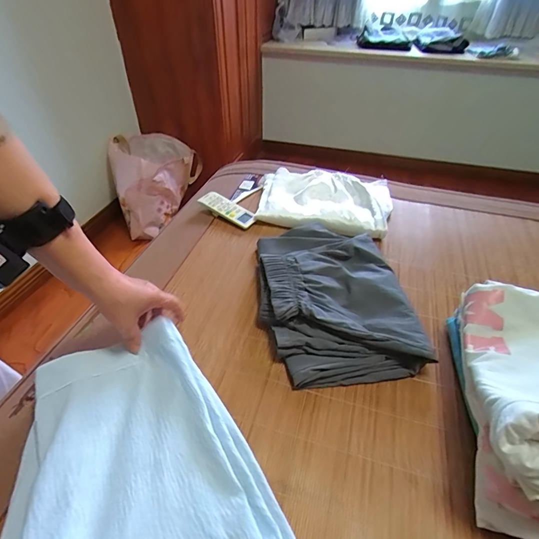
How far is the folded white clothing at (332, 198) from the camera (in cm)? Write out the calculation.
Edges: (261, 192), (392, 210)
Actual size: about 28.3 cm
Size in the image = sqrt((392 - 261)^2 + (210 - 192)^2) = 132 px
Focal length: about 350 px
Distance from the camera = focal length * actual size / size in the image = 350 * 28.3 / 132 = 75.0 cm
